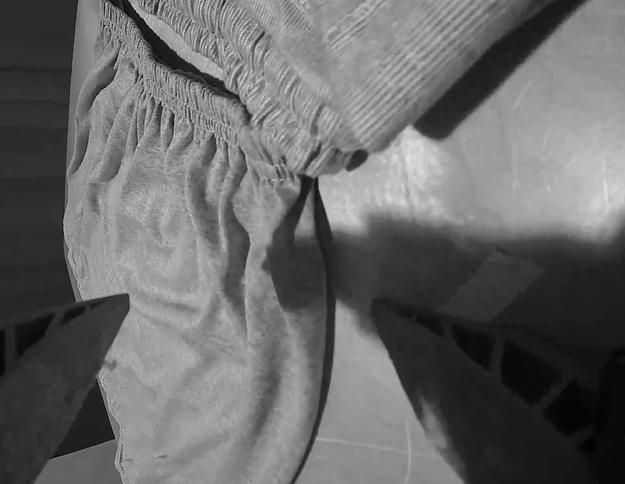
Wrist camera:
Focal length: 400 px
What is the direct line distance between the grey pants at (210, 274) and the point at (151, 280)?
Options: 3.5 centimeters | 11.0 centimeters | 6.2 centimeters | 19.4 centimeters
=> 11.0 centimeters
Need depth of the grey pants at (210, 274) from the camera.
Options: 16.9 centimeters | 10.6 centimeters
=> 16.9 centimeters
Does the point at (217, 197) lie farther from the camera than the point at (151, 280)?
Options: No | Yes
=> No
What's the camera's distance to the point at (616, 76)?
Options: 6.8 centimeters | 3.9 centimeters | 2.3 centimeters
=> 6.8 centimeters
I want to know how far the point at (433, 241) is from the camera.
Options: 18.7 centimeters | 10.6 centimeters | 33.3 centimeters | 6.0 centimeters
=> 10.6 centimeters
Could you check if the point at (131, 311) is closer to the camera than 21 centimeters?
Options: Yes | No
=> No
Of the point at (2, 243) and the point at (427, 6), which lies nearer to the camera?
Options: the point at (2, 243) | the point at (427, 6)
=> the point at (427, 6)
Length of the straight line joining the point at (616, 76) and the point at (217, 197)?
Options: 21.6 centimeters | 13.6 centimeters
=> 13.6 centimeters
